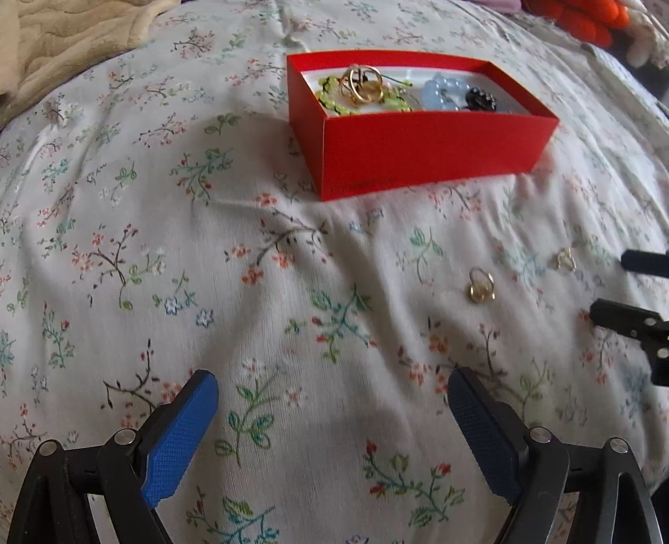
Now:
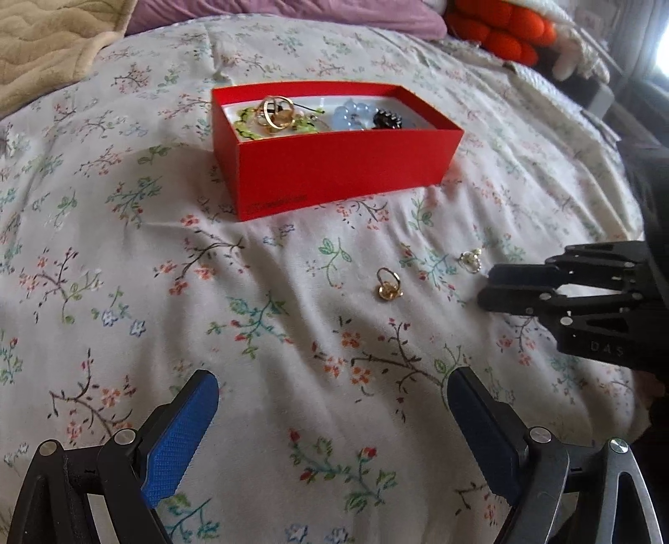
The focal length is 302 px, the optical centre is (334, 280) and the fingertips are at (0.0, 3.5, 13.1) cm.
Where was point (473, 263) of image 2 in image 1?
[567, 265]
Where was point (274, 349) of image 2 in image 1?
[357, 352]
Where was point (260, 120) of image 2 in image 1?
[344, 90]
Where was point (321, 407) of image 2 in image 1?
[402, 419]
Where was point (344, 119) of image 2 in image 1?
[436, 94]
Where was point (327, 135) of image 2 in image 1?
[421, 113]
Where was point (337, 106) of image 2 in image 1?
[426, 80]
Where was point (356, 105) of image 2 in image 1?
[446, 80]
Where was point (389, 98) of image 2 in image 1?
[479, 75]
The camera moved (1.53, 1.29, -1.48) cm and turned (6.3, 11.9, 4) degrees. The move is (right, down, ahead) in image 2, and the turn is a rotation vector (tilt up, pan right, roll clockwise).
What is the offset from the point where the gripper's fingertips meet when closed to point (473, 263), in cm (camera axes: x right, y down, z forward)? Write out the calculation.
Match in image 1: (567, 265)
Lens distortion: too large to triangulate
Estimated depth ≈ 20.7 cm
Right of the camera ≈ 10.3 cm
Down from the camera ≈ -1.2 cm
Offset = (right, down, depth) - fingertips = (10.3, -1.2, 20.7) - (0.0, 3.5, 13.1) = (10.3, -4.7, 7.6) cm
Would the fingertips close on that exact spot? no
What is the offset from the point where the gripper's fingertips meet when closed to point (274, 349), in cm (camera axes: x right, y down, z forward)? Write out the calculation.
Match in image 1: (357, 352)
Lens distortion: small
With the camera's turn undone = (357, 352) rotated by (-6.3, -11.9, -4) degrees = (300, 389)
Parallax in y = 389 - 349 = 40 px
Pixels from centre = 389 - 280 = 109 px
Depth = (focal length × move down - pixels from centre × move ahead) / parallax = (302 × 1.29 - 109 × (-1.48)) / 40 = (389.58 - (-161.32)) / 40 = 550.9 / 40 = 13.8 cm
Right of the camera ≈ -2.8 cm
Down from the camera ≈ 3.3 cm
Offset = (right, down, depth) - fingertips = (-2.8, 3.3, 13.8) - (0.0, 3.5, 13.1) = (-2.8, -0.2, 0.7) cm
Would the fingertips close on that exact spot? maybe
